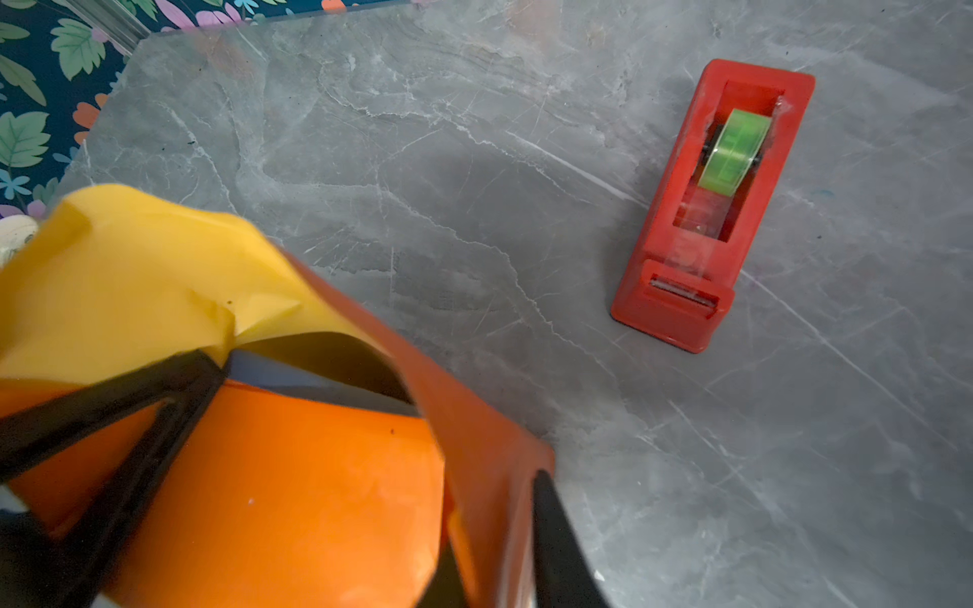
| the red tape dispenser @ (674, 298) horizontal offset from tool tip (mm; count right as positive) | +87 |
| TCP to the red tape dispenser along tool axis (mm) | 95 |
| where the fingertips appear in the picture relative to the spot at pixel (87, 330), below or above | below |
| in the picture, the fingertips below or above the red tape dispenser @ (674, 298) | below |
